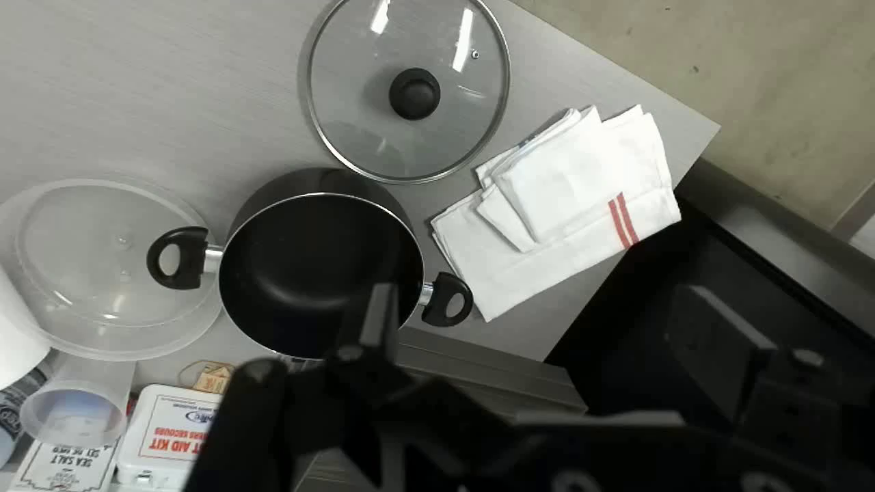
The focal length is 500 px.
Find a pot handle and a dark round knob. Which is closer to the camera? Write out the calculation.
Pot handle: pixel (448, 285), depth ~ 65.4 cm
Dark round knob: pixel (414, 91), depth ~ 55.2 cm
Comparison: 55.2 < 65.4
Closer to the camera: dark round knob
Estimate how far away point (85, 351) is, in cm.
65.6
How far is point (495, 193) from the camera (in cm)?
68.2
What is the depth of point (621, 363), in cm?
80.3
